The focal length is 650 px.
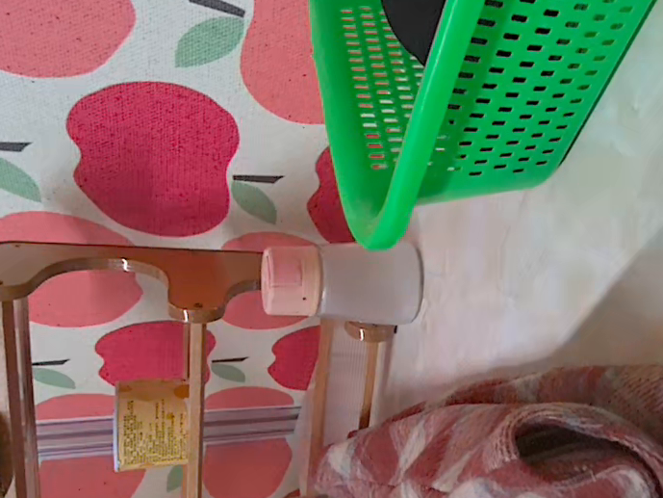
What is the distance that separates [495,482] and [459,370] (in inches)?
7.98

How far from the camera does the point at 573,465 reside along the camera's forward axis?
0.689ft

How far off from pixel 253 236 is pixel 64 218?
0.170 metres

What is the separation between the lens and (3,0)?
564mm

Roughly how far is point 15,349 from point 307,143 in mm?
290

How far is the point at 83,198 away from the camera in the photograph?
0.708m

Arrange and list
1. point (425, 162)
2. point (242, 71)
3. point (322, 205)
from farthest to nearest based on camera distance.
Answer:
point (322, 205), point (242, 71), point (425, 162)

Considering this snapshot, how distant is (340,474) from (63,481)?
25.96 inches

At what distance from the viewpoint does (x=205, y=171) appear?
0.689 m

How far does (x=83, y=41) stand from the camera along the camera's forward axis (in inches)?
23.15

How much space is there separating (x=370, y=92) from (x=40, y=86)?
0.336 meters

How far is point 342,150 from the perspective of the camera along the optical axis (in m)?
0.366

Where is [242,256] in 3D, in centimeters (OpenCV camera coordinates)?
(-7.7, 0.9, 68.5)

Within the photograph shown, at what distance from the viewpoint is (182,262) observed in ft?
2.152

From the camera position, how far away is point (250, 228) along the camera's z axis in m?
0.750

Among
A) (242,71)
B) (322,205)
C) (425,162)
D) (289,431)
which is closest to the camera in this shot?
(425,162)

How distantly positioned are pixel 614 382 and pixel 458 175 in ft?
0.365

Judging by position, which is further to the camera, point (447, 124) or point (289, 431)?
point (289, 431)

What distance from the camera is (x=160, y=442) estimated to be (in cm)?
62.1

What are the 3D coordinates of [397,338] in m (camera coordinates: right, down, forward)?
(0.060, 0.072, 0.562)

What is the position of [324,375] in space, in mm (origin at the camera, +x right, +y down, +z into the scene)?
(-1, 134, 754)

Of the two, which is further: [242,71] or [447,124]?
[242,71]
